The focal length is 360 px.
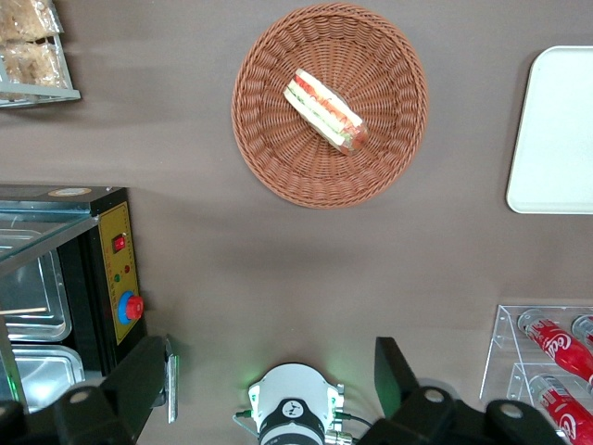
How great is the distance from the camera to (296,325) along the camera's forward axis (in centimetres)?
71.5

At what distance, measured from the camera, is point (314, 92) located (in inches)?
20.16

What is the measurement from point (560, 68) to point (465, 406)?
65.4 centimetres

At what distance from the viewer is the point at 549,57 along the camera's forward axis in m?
0.557

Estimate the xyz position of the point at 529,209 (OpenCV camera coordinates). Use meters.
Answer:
(0.405, -0.032, 0.628)

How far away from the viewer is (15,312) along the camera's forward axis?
1.921ft

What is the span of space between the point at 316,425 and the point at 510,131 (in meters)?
0.594

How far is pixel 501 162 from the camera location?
610mm

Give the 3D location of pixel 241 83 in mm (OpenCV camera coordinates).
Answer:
(-85, -212, 529)

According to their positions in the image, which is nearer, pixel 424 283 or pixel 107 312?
pixel 107 312

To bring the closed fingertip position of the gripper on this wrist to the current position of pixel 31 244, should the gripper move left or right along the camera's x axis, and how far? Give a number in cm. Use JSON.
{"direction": "left", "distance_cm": 29.2}

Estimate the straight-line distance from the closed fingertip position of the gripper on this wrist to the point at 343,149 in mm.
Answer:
377

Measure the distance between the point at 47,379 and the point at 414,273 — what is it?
26.98 inches

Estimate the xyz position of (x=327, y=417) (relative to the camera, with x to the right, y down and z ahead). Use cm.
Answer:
(5.3, 35.5, 66.8)

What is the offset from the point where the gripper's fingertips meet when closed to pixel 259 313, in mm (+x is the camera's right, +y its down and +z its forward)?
(-65, 118, 545)

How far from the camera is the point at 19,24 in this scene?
523 mm

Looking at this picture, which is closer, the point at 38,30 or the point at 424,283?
the point at 38,30

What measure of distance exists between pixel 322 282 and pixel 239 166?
265mm

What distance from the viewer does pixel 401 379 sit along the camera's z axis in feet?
0.375

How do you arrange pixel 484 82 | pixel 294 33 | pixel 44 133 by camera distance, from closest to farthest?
pixel 294 33
pixel 484 82
pixel 44 133

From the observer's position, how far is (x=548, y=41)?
0.552 metres

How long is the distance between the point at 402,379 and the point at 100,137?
0.651 metres

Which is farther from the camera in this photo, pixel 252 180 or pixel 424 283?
pixel 424 283

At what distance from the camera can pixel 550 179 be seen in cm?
61.4

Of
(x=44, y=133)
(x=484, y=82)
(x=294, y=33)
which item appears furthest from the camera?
(x=44, y=133)

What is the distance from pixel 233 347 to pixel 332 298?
0.751ft

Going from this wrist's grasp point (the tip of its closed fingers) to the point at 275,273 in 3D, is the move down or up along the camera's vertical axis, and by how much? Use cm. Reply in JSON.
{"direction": "down", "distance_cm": 3.4}
